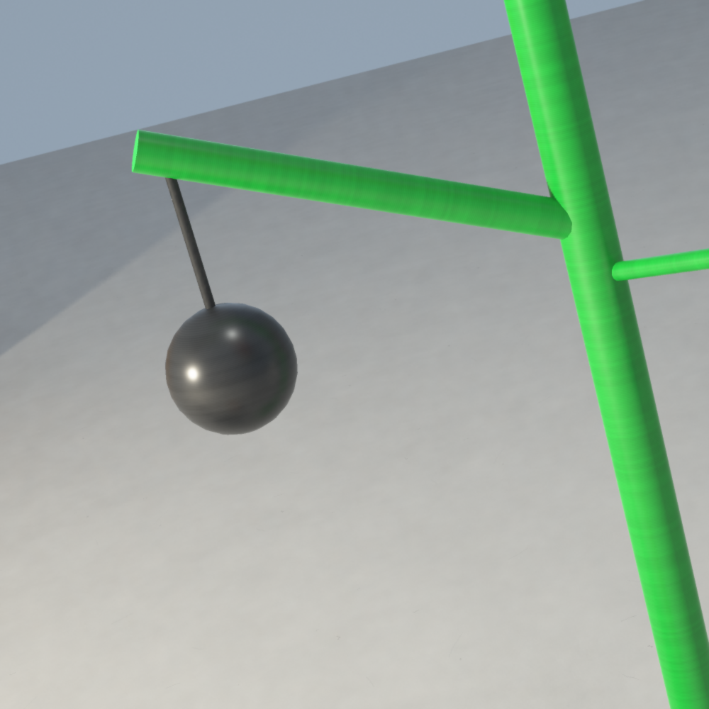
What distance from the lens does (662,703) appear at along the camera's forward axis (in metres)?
0.802

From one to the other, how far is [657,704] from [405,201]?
1.454 feet

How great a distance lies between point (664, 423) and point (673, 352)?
0.573 ft

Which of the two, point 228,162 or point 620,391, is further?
point 620,391

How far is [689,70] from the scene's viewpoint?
9.544ft

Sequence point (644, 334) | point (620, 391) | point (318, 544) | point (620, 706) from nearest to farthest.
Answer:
point (620, 391) < point (620, 706) < point (318, 544) < point (644, 334)

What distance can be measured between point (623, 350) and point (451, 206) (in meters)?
0.078

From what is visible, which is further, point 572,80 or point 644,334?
point 644,334

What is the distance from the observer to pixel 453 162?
262.8 cm

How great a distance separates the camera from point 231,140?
3.884 m

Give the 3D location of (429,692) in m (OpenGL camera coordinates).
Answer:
(0.045, -0.205, -0.881)

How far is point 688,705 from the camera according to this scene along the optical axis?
20.78 inches

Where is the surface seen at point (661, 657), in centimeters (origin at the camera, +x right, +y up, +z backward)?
(11.2, -11.0, -52.8)

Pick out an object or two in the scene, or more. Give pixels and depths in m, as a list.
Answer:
- ball (231, 369): 0.449 m

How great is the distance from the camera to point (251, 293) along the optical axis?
205.1 cm

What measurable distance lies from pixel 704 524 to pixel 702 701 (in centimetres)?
48.3

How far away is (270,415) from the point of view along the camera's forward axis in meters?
0.463

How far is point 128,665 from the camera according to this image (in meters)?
1.027
